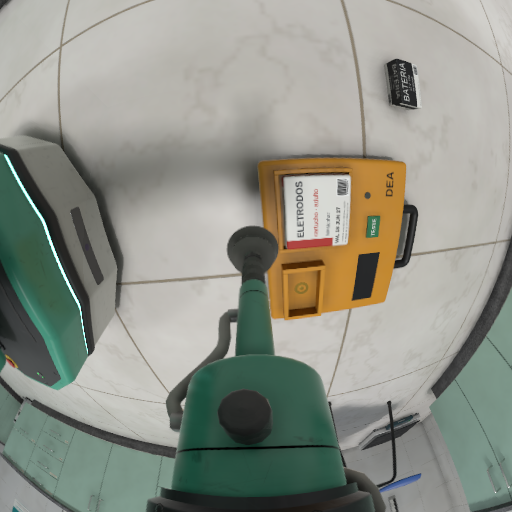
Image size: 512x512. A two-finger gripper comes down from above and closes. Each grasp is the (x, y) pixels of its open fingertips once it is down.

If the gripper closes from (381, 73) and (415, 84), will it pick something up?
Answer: Yes

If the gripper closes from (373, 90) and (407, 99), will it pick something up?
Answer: No

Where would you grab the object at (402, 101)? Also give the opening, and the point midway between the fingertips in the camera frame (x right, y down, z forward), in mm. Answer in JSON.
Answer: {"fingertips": [[384, 98], [417, 111]], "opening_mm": 82, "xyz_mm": [267, -275, 272]}

